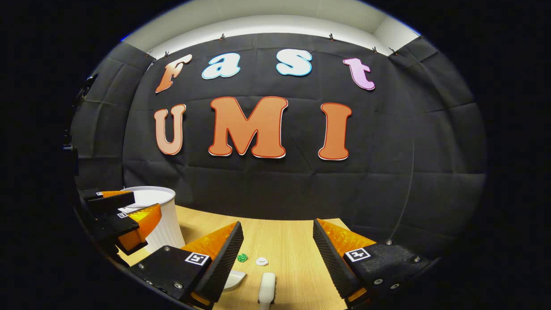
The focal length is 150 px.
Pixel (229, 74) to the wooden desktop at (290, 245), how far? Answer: 817 mm
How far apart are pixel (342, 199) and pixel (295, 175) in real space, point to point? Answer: 270 mm
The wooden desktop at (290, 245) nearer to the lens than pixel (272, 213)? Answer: yes
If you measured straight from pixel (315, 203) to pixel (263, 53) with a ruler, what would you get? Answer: 802 mm
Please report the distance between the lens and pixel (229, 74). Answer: 504 mm
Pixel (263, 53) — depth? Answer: 489 mm
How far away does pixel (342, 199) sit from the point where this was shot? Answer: 584 mm
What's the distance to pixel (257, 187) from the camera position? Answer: 585 mm
